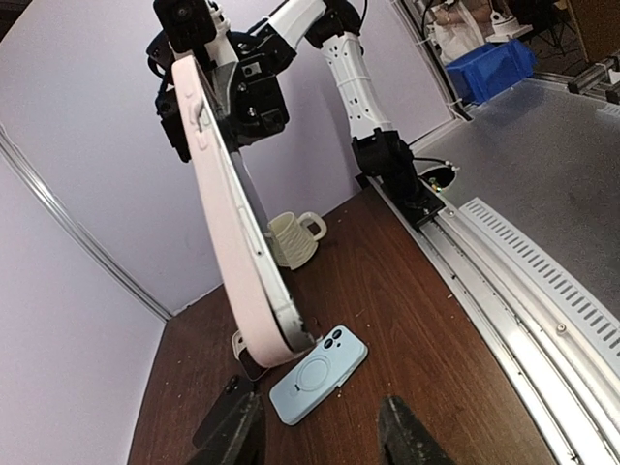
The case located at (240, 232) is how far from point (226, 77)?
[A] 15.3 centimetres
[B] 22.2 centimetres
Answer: A
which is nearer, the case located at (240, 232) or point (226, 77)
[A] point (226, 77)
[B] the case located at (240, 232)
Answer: B
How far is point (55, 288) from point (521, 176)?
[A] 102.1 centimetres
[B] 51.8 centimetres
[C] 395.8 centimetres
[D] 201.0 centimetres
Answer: A
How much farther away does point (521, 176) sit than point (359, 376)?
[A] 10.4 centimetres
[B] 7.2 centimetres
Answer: B
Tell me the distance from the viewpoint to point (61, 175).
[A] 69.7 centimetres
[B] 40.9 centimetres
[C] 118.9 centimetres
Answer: A
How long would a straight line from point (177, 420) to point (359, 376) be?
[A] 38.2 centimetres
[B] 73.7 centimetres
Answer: A
